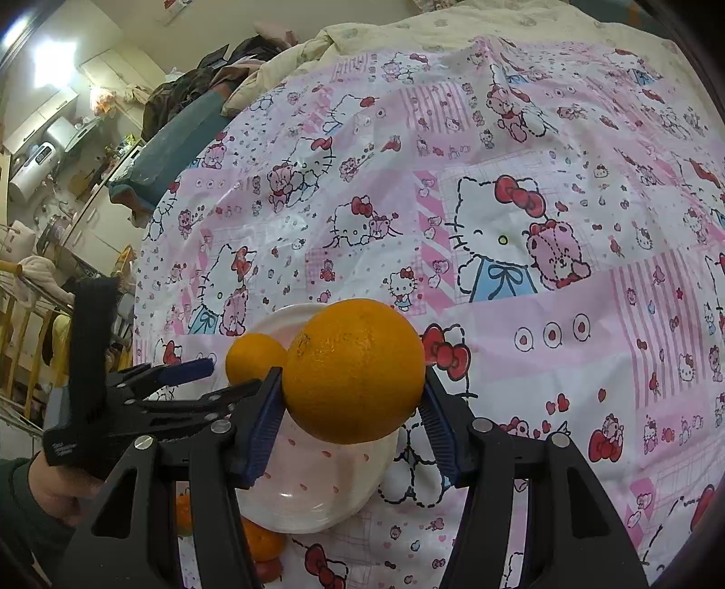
i need the depth for the white plate near 313,483
Options: 5 inches | 12 inches | 7 inches
=> 7 inches
Does a 4 inches opening suffice to grasp the larger orange near 353,375 across its width?
Options: No | Yes
=> Yes
From where this photo was taken, how far away is the larger orange near 353,375?
Options: 6 inches | 4 inches
=> 4 inches
